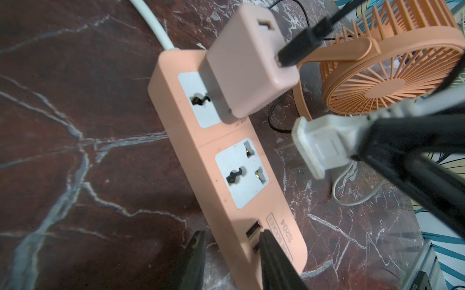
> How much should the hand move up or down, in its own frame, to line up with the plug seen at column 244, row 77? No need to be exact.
79 mm up.
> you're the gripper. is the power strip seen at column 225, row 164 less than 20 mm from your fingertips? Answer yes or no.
No.
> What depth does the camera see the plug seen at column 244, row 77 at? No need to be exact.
81 mm.
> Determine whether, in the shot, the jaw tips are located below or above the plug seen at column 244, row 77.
Below.
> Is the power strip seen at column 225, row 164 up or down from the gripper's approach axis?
Up.
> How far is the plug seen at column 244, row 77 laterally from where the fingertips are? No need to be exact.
6 mm right.
